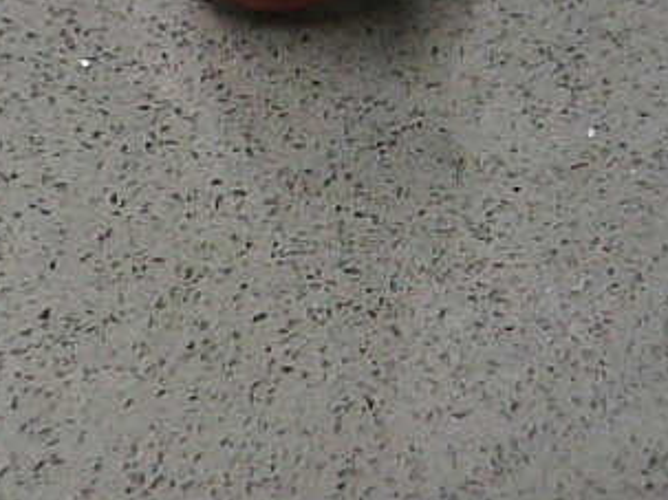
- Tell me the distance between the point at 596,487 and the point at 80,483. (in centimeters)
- Just about 13.0 centimeters.
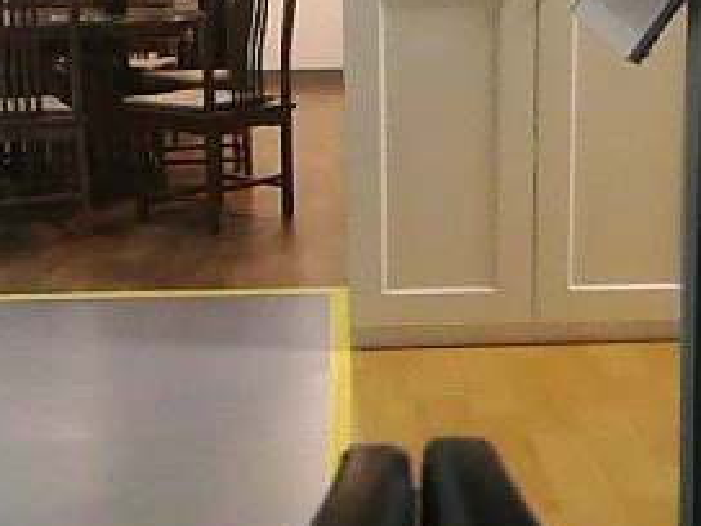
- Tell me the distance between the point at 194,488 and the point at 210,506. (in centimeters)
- Just about 9.7 centimeters.
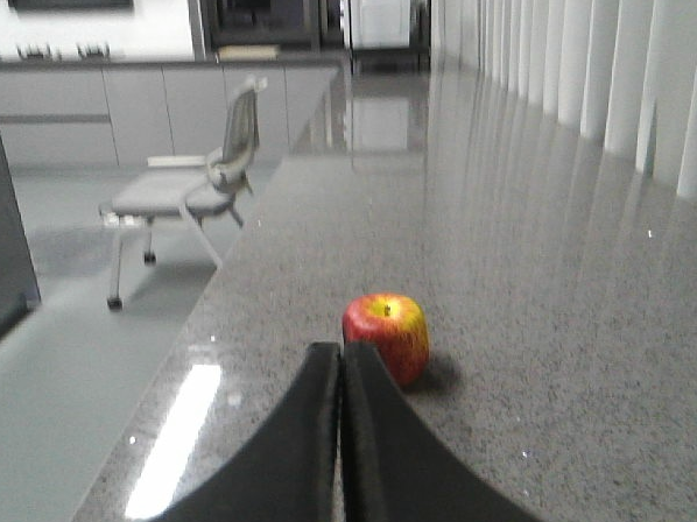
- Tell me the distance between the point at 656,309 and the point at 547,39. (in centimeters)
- Just about 121.9 centimeters.
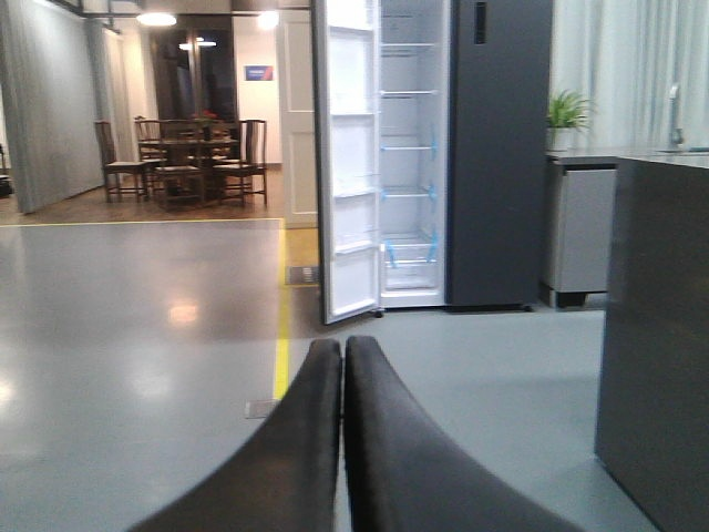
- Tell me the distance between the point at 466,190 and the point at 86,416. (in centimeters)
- Just about 191.4 centimeters.
